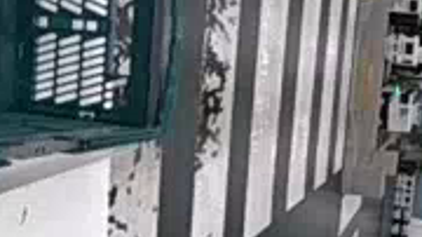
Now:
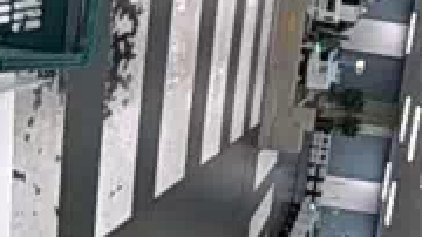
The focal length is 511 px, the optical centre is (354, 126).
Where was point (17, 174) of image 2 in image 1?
[120, 226]
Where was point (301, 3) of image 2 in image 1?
[379, 50]
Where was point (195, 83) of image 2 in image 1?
[279, 133]
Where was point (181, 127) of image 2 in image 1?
[267, 176]
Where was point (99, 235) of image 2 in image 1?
out of view
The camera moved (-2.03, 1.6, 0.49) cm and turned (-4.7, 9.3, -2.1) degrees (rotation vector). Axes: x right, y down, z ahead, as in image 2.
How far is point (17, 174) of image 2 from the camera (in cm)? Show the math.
Match in image 1: (120, 226)
Lens distortion: small
Without the rotation = (120, 226) rotated by (4.7, -9.3, 2.1) degrees = (11, 179)
Parallax in x = 11 - 17 = -6 px, too small to triangulate
Estimated depth: about 179.4 cm
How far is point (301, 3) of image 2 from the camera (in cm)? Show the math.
Match in image 1: (379, 50)
Lens distortion: small
Without the rotation = (379, 50) rotated by (4.7, -9.3, 2.1) degrees = (299, 5)
Parallax in x = 299 - 301 = -2 px, too small to triangulate
Estimated depth: about 707.8 cm
